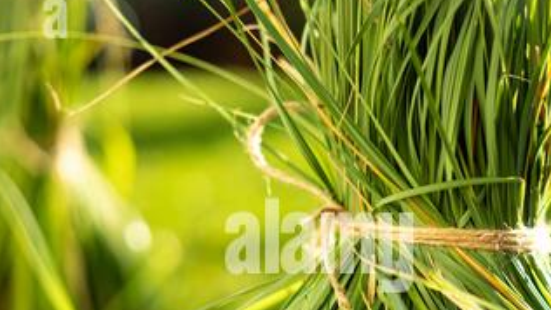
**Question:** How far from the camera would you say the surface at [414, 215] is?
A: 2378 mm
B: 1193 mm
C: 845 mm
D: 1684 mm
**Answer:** C: 845 mm

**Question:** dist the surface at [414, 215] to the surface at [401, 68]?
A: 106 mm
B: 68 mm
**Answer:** B: 68 mm

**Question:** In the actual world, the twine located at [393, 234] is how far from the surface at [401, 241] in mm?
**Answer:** 5 mm

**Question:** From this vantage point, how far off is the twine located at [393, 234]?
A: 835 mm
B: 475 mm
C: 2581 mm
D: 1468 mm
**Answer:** A: 835 mm

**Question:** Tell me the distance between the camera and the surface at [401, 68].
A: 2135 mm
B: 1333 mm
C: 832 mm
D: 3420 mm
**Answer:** C: 832 mm

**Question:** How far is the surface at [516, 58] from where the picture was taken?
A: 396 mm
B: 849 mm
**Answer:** B: 849 mm

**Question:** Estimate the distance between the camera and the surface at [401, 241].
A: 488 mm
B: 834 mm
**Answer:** B: 834 mm

